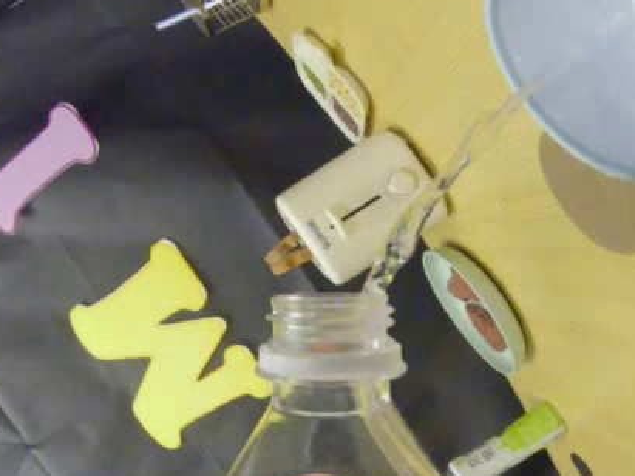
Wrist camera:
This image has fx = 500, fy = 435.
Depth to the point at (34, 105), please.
849 millimeters
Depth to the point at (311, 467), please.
92 millimeters
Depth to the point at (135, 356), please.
866 millimeters
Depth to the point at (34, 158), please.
857 millimeters
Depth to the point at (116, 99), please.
843 millimeters
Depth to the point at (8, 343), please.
879 millimeters
